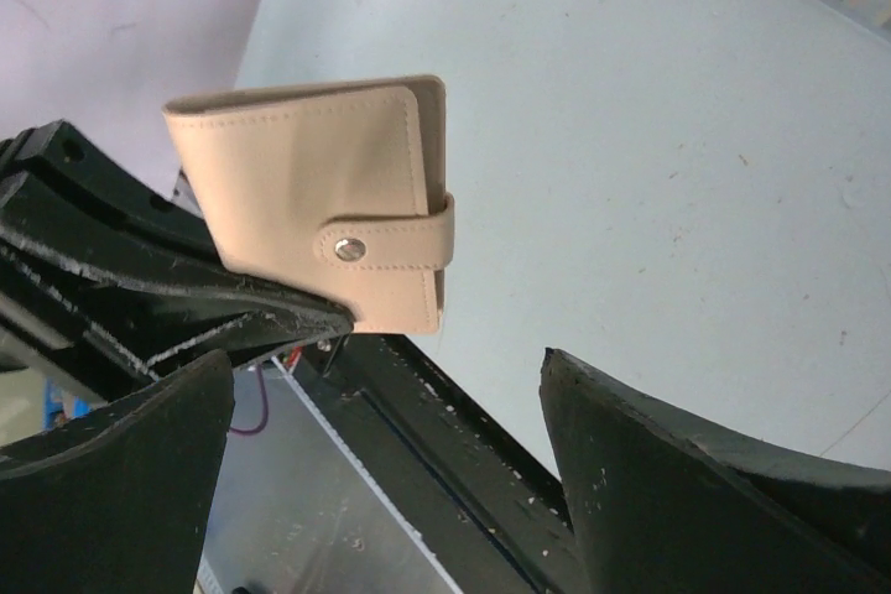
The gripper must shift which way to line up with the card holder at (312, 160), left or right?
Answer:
left
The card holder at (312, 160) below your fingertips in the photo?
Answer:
nope
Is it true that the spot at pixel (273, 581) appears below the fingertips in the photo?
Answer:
yep
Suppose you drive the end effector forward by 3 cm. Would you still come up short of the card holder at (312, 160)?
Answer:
yep
